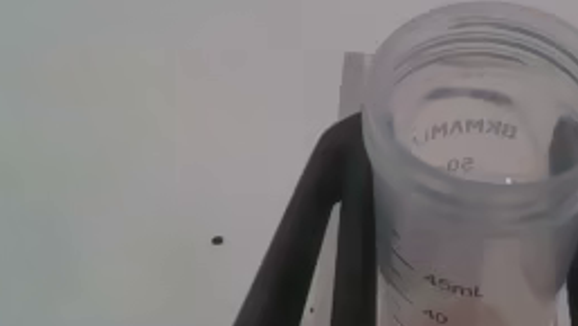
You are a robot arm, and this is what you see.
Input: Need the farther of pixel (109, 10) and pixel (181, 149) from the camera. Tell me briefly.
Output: Pixel (109, 10) sits farther back.
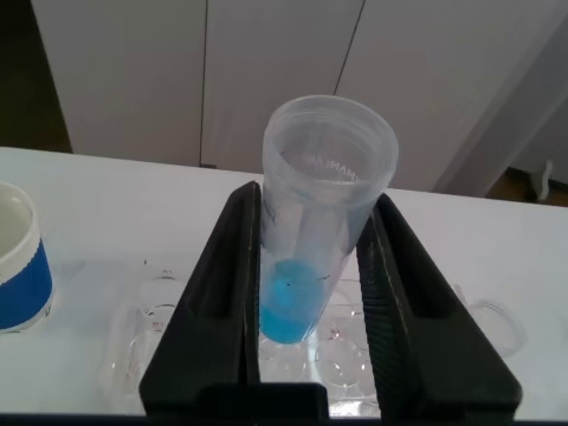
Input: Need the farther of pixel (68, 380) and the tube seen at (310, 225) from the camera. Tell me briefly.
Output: Pixel (68, 380) sits farther back.
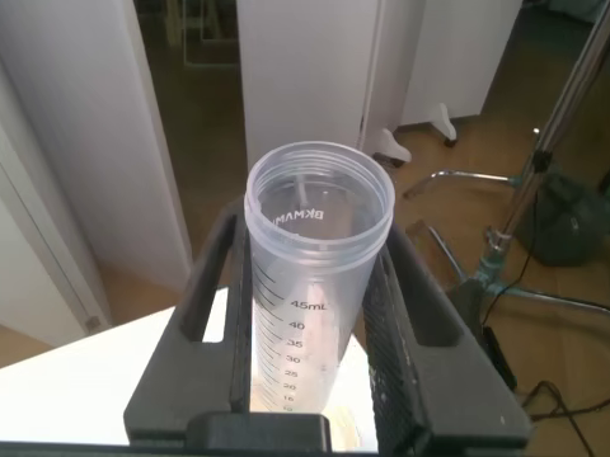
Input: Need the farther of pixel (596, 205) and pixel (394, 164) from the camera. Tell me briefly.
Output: Pixel (394, 164) sits farther back.
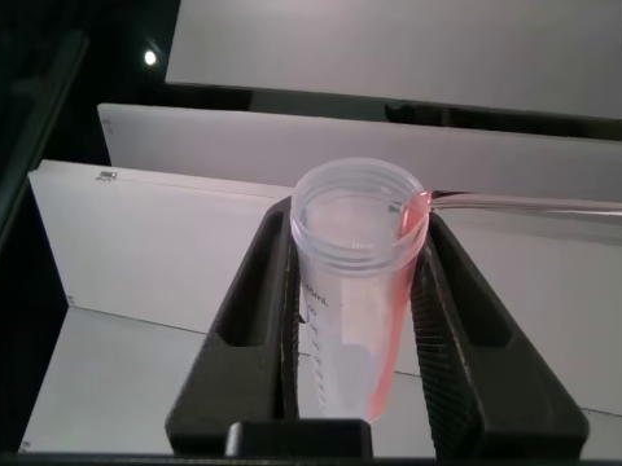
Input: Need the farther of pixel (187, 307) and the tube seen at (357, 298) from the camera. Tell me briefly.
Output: Pixel (187, 307) sits farther back.
